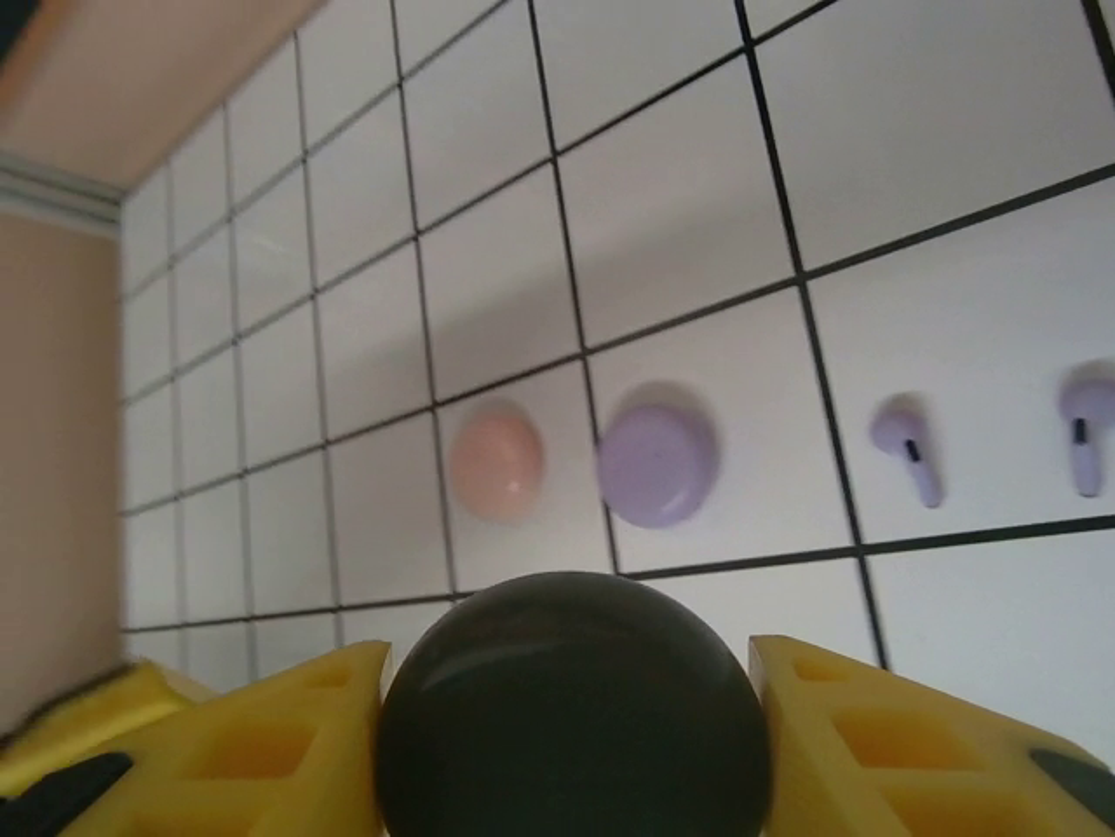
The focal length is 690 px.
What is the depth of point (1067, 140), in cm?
20.8
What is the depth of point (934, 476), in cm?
22.3
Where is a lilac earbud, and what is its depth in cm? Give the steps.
Position in the image: (899, 431)
Edge pixels: (882, 410), (940, 482)
Apparent span = sqrt((940 - 882)^2 + (482 - 410)^2) = 92 px
True span ≈ 2.9 cm
Depth = focal length * true span / apparent span = 690 * 2.9 / 92 = 21.8 cm
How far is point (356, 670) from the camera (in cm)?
8.1
